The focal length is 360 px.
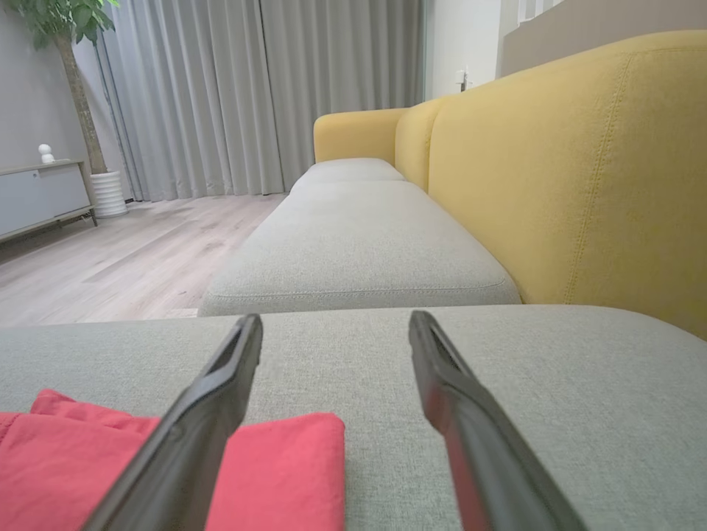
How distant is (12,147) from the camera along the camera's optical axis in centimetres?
233.8

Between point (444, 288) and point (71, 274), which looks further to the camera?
point (71, 274)

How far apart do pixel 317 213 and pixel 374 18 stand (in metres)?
3.010

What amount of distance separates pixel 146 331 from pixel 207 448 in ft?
1.304

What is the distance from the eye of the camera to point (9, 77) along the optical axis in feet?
7.694

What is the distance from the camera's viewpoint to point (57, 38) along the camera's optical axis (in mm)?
2566

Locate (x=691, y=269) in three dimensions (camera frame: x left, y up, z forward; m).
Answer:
(-0.466, -0.006, 0.515)

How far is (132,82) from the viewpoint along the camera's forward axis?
3.336m

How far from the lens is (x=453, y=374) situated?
0.081 metres

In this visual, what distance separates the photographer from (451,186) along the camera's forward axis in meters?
1.171

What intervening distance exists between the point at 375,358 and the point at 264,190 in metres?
3.584

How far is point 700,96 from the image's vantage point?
45.2 cm

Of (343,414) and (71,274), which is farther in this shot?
(71,274)

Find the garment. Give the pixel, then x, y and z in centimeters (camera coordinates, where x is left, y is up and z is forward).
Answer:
(79, 464), at (14.9, -10.8, 17.7)

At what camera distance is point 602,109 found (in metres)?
0.494

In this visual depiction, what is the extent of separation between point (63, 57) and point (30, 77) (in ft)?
0.930

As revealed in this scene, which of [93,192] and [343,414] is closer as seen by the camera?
[343,414]

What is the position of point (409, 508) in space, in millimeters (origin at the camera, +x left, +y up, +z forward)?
(-31, -134, 191)
